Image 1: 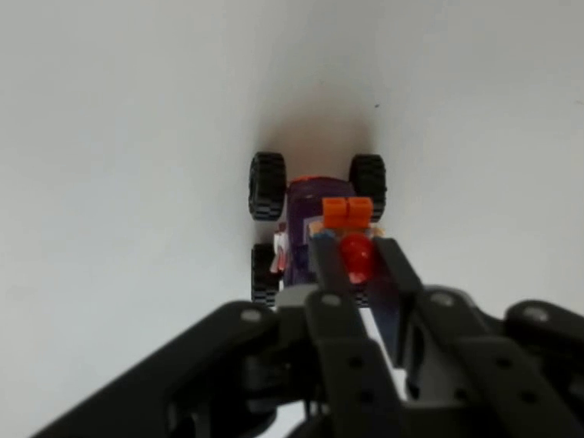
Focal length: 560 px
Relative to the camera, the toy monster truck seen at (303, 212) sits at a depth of 19.9 cm.
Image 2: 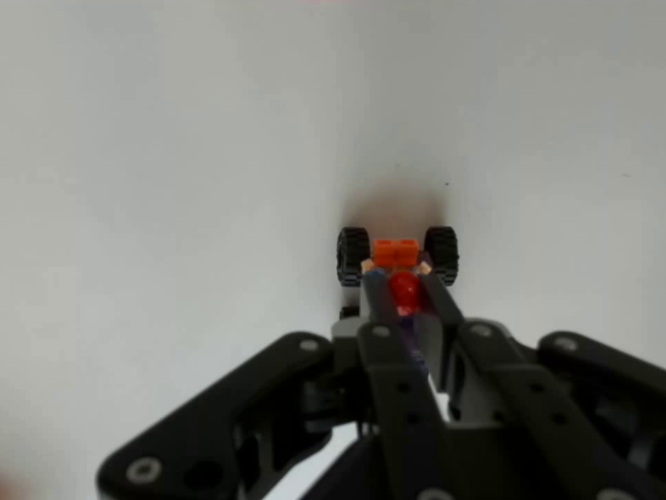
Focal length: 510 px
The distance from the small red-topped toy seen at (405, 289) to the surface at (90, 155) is 15.7 cm.
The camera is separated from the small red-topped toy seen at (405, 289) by 16.5 cm.
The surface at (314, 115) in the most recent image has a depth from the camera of 22.2 cm.
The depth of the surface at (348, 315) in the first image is 12.3 cm.
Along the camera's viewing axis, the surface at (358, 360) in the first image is 10.0 cm out.
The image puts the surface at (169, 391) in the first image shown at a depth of 9.6 cm.
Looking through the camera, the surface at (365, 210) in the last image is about 24.0 cm away.
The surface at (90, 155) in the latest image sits 22.6 cm from the camera.
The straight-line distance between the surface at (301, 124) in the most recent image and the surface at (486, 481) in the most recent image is 17.2 cm.
